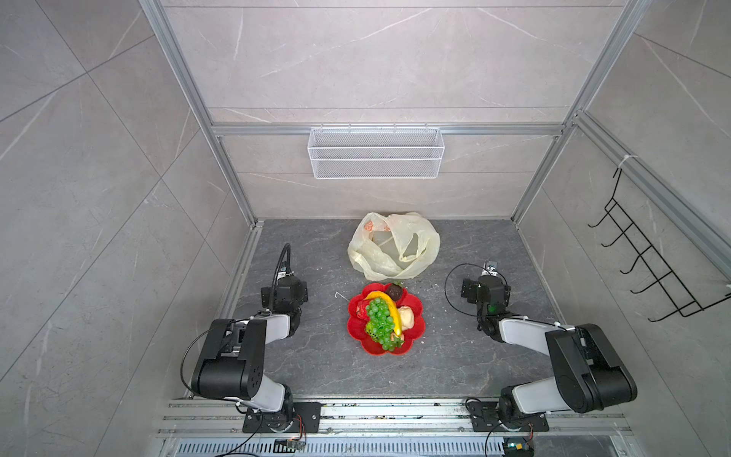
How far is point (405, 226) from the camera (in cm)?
100.8
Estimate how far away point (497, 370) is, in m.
0.837
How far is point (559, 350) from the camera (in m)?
0.466
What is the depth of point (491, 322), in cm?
70.3
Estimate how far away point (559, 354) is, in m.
0.467
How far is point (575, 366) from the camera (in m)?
0.448
